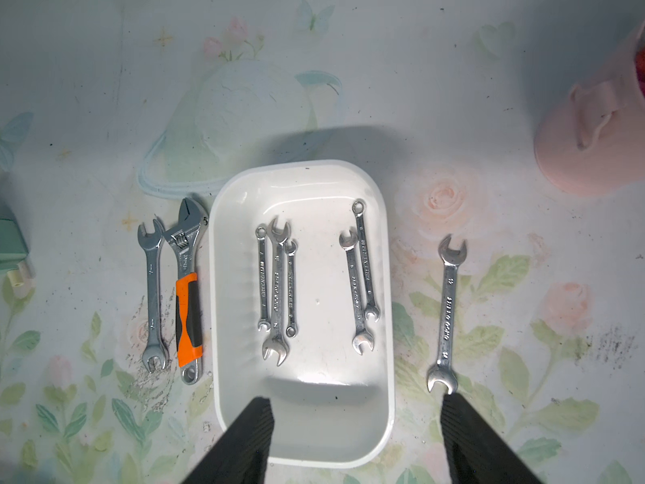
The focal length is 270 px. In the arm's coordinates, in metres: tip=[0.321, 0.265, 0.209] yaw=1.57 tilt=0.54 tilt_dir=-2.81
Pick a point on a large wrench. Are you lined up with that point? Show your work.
Large wrench: at (150, 240)
Spot straight below the gripper: (384, 308)
Error right in the picture ≈ -0.298 m
Error up in the picture ≈ 0.069 m
Picture right, in the arm's axes = (cos(yaw), sin(yaw)) = (cos(1.57), sin(1.57)) = (0.001, 1.000)
Picture up, in the arm's axes = (-sin(yaw), cos(yaw)) = (-1.000, 0.001)
Move = error right × picture right + error up × picture up = -0.298 × (0.001, 1.000) + 0.069 × (-1.000, 0.001) = (-0.069, -0.298) m
New position = tip + move = (0.321, 0.265) + (-0.069, -0.298) = (0.252, -0.033) m
Length of the move = √((-0.069)² + (-0.298)²) = 0.306 m
Lined up (within 0.02 m)? 0.306 ≥ 0.02, so no
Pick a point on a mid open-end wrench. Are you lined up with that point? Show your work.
Mid open-end wrench: at (440, 374)
Spot straight below the gripper: (384, 308)
Error right in the picture ≈ 0.056 m
Error up in the picture ≈ -0.059 m
Picture right, in the arm's axes = (cos(yaw), sin(yaw)) = (cos(1.57), sin(1.57)) = (0.001, 1.000)
Picture up, in the arm's axes = (-sin(yaw), cos(yaw)) = (-1.000, 0.001)
Move = error right × picture right + error up × picture up = 0.056 × (0.001, 1.000) + (-0.059) × (-1.000, 0.001) = (0.059, 0.056) m
New position = tip + move = (0.321, 0.265) + (0.059, 0.056) = (0.380, 0.321) m
Length of the move = √(0.059² + 0.056²) = 0.081 m
Lined up (within 0.02 m)? 0.081 ≥ 0.02, so no
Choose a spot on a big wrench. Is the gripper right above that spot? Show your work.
Big wrench: at (182, 236)
Spot straight below the gripper: (384, 308)
Error right in the picture ≈ -0.246 m
Error up in the picture ≈ 0.074 m
Picture right, in the arm's axes = (cos(yaw), sin(yaw)) = (cos(1.57), sin(1.57)) = (0.001, 1.000)
Picture up, in the arm's axes = (-sin(yaw), cos(yaw)) = (-1.000, 0.001)
Move = error right × picture right + error up × picture up = -0.246 × (0.001, 1.000) + 0.074 × (-1.000, 0.001) = (-0.074, -0.246) m
New position = tip + move = (0.321, 0.265) + (-0.074, -0.246) = (0.247, 0.019) m
Length of the move = √((-0.074)² + (-0.246)²) = 0.257 m
Lined up (within 0.02 m)? 0.257 ≥ 0.02, so no
